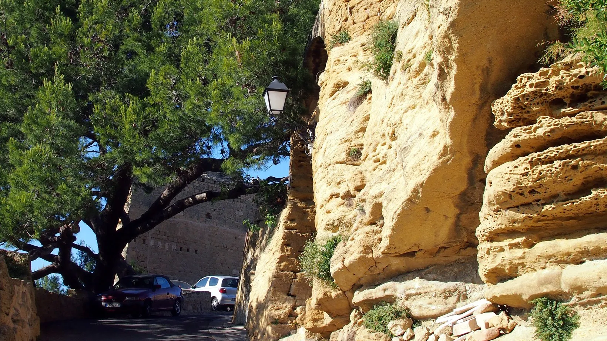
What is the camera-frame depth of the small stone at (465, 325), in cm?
552.0
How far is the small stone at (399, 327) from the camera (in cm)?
639.1
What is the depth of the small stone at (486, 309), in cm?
539.8
